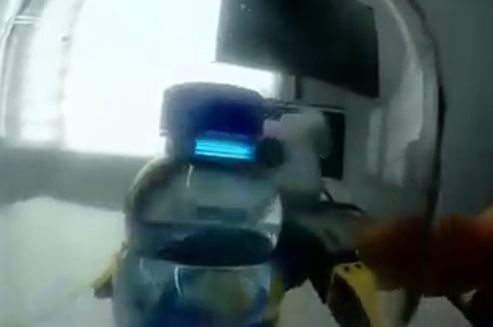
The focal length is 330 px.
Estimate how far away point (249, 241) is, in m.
0.105
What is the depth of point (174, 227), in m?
0.103
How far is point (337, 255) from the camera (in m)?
0.182
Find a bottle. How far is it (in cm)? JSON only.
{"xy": [194, 310], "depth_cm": 10.1}
